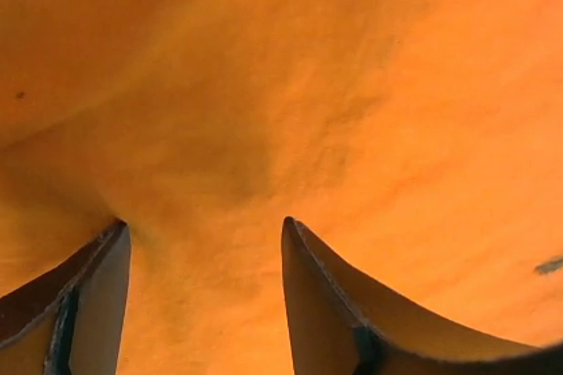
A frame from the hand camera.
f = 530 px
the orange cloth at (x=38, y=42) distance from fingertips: 0.068 m
